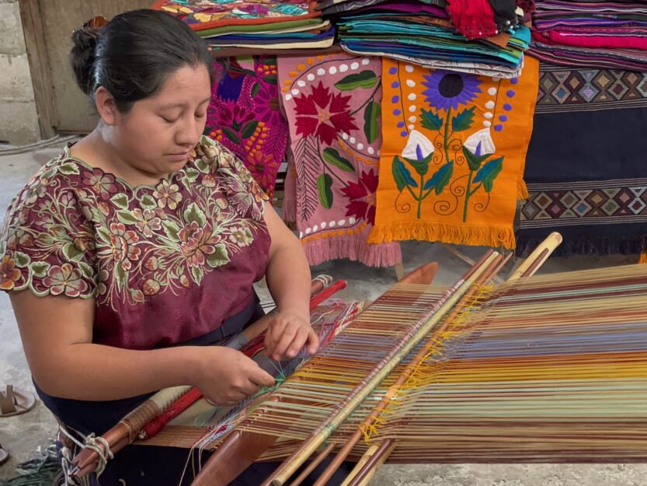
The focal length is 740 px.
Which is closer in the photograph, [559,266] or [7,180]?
[559,266]

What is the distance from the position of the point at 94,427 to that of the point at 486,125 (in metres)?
1.63

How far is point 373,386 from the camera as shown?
3.51 ft

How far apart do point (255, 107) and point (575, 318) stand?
1630 millimetres

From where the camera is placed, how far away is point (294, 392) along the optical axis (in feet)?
3.64

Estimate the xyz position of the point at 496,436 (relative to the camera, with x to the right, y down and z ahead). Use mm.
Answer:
(215, 240, 911)

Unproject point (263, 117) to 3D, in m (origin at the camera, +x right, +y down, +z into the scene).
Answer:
(-0.20, -0.43, 2.57)

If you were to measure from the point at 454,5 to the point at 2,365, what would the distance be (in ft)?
5.89

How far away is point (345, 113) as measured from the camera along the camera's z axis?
251cm

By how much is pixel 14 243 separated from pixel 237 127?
147 cm

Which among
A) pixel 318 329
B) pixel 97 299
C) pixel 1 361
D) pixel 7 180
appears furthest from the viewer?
pixel 7 180

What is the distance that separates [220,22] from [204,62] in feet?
4.06

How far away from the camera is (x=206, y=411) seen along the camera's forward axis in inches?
50.0

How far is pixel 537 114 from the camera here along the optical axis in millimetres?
2438

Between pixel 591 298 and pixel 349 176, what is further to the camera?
pixel 349 176

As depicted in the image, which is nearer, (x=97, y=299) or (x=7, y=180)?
(x=97, y=299)

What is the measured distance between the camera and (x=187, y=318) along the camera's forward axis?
133 centimetres

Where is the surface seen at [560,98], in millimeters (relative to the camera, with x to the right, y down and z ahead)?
(786, -480, 2418)

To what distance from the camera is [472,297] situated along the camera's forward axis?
4.44 feet

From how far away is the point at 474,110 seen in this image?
95.9 inches

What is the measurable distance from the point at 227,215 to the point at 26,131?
364 cm

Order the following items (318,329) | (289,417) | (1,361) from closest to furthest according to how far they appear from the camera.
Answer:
1. (289,417)
2. (318,329)
3. (1,361)

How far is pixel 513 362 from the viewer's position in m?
1.08
